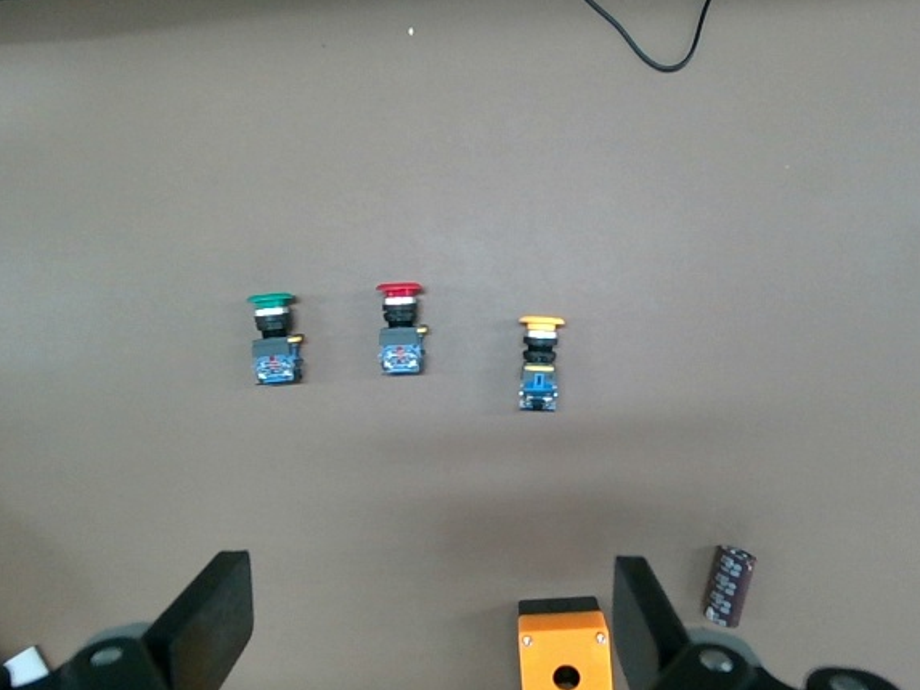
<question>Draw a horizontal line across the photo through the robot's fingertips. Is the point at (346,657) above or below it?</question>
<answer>Below</answer>
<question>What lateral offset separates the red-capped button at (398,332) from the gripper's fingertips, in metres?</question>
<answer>Left by 0.054m</answer>
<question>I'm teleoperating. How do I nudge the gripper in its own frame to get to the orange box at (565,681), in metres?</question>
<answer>Right by 0.084m, down by 0.252m and forward by 0.311m</answer>
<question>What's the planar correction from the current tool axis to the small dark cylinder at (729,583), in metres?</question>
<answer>Right by 0.226m and down by 0.183m</answer>
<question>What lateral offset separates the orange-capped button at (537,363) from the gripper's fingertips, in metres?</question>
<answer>Right by 0.063m</answer>
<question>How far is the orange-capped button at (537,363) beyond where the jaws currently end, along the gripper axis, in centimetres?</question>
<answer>About 36.0cm</answer>
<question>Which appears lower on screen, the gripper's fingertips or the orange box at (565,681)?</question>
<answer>The orange box at (565,681)</answer>
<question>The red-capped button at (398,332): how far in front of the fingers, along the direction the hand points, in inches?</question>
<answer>About 14.6in</answer>
